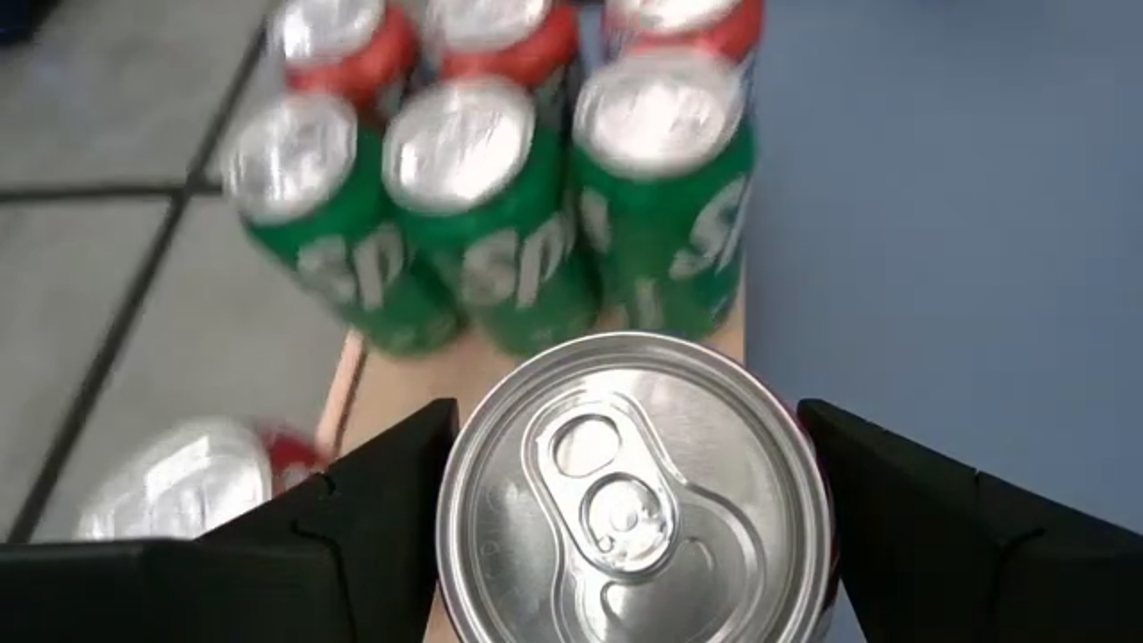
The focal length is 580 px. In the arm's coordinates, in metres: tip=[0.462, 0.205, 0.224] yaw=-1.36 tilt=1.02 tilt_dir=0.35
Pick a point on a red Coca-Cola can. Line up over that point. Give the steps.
Red Coca-Cola can: at (509, 38)
Going straight down, the gripper lands at: (630, 427)
Gap right in the picture ≈ -0.038 m
Gap up in the picture ≈ 0.174 m
Picture right, in the arm's axes = (cos(yaw), sin(yaw)) = (cos(-1.36), sin(-1.36)) = (0.209, -0.978)
Picture up, in the arm's axes = (-sin(yaw), cos(yaw)) = (0.978, 0.209)
Move = gap right × picture right + gap up × picture up = -0.038 × (0.209, -0.978) + 0.174 × (0.978, 0.209) = (0.162, 0.074) m
New position = tip + move = (0.462, 0.205) + (0.162, 0.074) = (0.624, 0.279) m
Distance to move = √(0.162² + 0.074²) = 0.178 m
Lined up to begin with (within 0.02 m)? 0.178 ≥ 0.02, so no
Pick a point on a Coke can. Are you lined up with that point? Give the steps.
Coke can: at (636, 517)
Going straight down, the gripper lands at: (630, 427)
Gap right in the picture ≈ 0.002 m
Gap up in the picture ≈ -0.024 m
Picture right, in the arm's axes = (cos(yaw), sin(yaw)) = (cos(-1.36), sin(-1.36)) = (0.209, -0.978)
Picture up, in the arm's axes = (-sin(yaw), cos(yaw)) = (0.978, 0.209)
Move = gap right × picture right + gap up × picture up = 0.002 × (0.209, -0.978) + (-0.024) × (0.978, 0.209) = (-0.023, -0.007) m
New position = tip + move = (0.462, 0.205) + (-0.023, -0.007) = (0.439, 0.198) m
Distance to move = √((-0.023)² + (-0.007)²) = 0.024 m
Lined up (within 0.02 m)? 0.024 ≥ 0.02, so no
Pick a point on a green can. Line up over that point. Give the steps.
Green can: at (311, 199)
Going straight down, the gripper lands at: (630, 427)
Gap right in the picture ≈ -0.107 m
Gap up in the picture ≈ 0.104 m
Picture right, in the arm's axes = (cos(yaw), sin(yaw)) = (cos(-1.36), sin(-1.36)) = (0.209, -0.978)
Picture up, in the arm's axes = (-sin(yaw), cos(yaw)) = (0.978, 0.209)
Move = gap right × picture right + gap up × picture up = -0.107 × (0.209, -0.978) + 0.104 × (0.978, 0.209) = (0.079, 0.126) m
New position = tip + move = (0.462, 0.205) + (0.079, 0.126) = (0.541, 0.331) m
Distance to move = √(0.079² + 0.126²) = 0.149 m
Lined up to begin with (within 0.02 m)? 0.149 ≥ 0.02, so no
